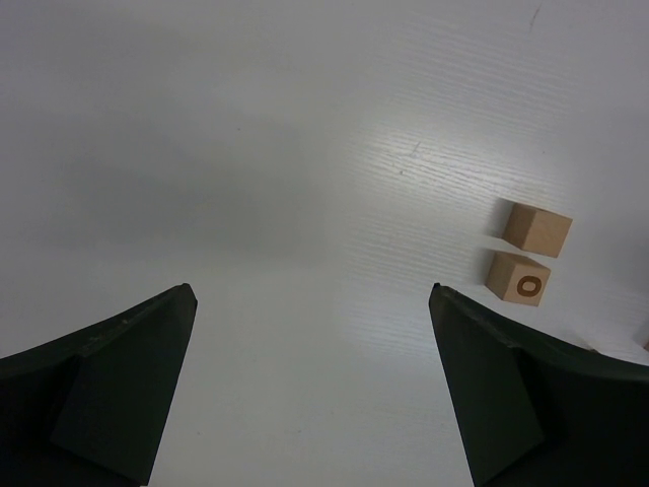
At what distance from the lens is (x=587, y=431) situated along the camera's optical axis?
59mm

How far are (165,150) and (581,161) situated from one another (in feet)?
0.99

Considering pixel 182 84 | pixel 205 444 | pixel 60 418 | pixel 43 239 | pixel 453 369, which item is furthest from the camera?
pixel 205 444

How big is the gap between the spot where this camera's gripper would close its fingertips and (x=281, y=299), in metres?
0.17

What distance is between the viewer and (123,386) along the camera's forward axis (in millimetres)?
97

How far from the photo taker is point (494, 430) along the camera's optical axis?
0.09 metres

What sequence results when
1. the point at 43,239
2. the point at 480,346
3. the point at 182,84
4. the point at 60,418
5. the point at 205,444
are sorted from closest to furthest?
the point at 60,418 < the point at 480,346 < the point at 182,84 < the point at 43,239 < the point at 205,444

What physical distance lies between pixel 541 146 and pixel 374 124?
0.409ft

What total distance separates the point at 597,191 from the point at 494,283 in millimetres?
106

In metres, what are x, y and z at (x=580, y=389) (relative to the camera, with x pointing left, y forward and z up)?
(-0.039, 0.060, -0.022)

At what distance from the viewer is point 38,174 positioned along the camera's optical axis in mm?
271

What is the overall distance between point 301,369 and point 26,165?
25.0cm

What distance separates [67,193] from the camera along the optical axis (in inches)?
10.88

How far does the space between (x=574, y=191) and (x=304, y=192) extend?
205 mm

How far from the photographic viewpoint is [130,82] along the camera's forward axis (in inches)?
10.22

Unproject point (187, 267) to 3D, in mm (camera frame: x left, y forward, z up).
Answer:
(106, 297, -17)

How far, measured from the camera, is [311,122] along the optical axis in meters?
0.27

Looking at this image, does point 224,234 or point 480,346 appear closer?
point 480,346

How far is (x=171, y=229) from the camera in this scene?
0.29m

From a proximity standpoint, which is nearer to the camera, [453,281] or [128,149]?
[128,149]

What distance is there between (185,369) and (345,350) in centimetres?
13.1

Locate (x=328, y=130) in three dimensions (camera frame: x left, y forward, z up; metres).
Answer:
(0.000, 0.276, 0.079)

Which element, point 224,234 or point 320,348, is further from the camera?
point 320,348

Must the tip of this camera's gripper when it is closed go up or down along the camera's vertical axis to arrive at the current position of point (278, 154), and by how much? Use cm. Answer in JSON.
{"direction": "up", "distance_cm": 8.1}

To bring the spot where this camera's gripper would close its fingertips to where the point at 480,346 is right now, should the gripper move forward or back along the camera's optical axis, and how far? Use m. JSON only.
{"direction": "back", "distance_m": 0.049}

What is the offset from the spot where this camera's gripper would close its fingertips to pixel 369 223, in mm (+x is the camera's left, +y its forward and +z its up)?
(-38, 148, 34)

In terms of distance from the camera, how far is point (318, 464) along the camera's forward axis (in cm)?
35.7
